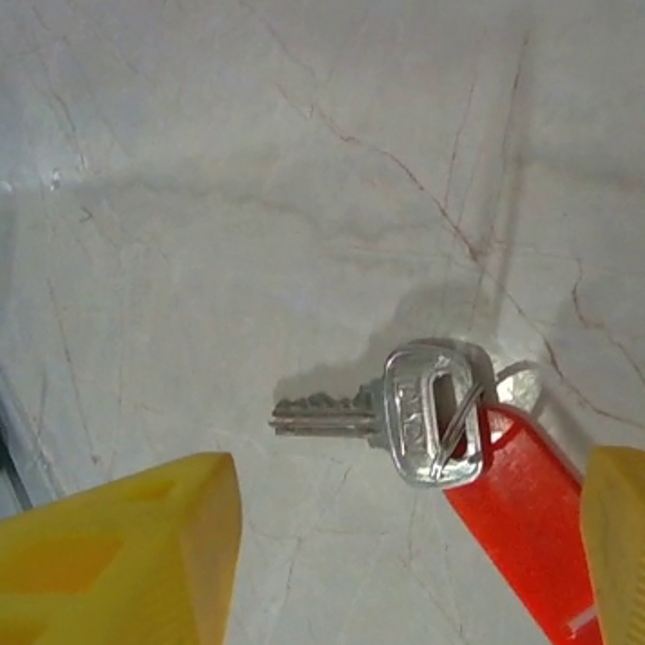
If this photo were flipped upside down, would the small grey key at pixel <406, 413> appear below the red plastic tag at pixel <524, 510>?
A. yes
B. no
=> A
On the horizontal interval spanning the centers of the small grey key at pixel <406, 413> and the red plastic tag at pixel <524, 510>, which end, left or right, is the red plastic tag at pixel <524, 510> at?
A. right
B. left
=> A
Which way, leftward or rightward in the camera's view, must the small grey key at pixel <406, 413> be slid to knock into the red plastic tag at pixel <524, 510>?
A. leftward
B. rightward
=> B
